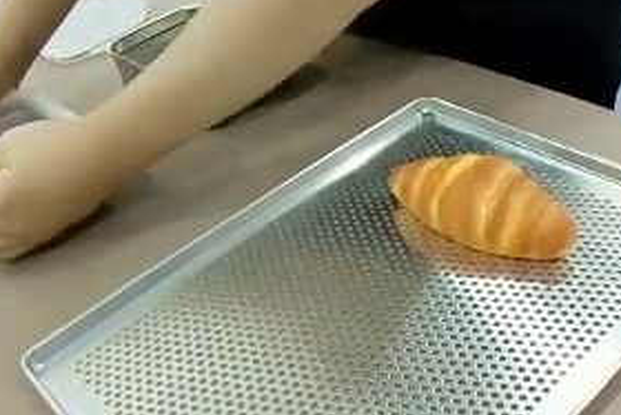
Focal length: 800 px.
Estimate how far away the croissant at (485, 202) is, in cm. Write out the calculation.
Actual size ≈ 6.4 cm
Edge pixels: (469, 244), (503, 158)
Size in pixels = √((503 − 469)² + (244 − 158)²) = 92 px
Distance from the camera = focal length × actual size / size in pixels = 800 × 6.4 / 92 = 55.7 cm
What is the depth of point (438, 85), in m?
0.732
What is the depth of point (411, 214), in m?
0.566
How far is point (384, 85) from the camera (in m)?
0.746
